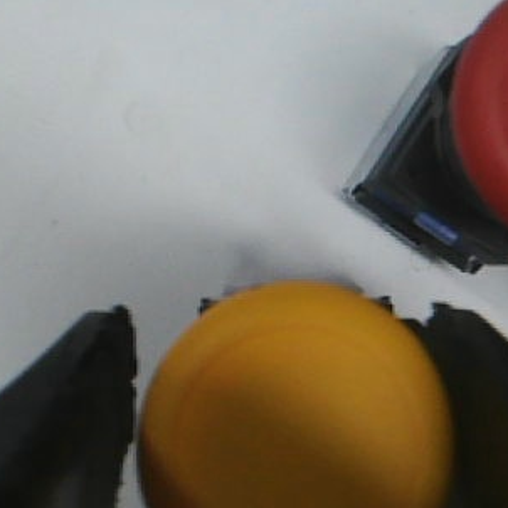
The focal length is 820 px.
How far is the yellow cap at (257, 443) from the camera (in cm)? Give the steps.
True span ≈ 3.9 cm
Edges: (140, 453), (452, 427)
Apparent span = sqrt((452 - 140)^2 + (453 - 427)^2) = 313 px
Depth = focal length * true span / apparent span = 820 * 3.9 / 313 = 10.2 cm
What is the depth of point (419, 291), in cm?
18.0
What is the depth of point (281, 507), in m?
0.097
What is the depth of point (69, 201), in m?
0.174
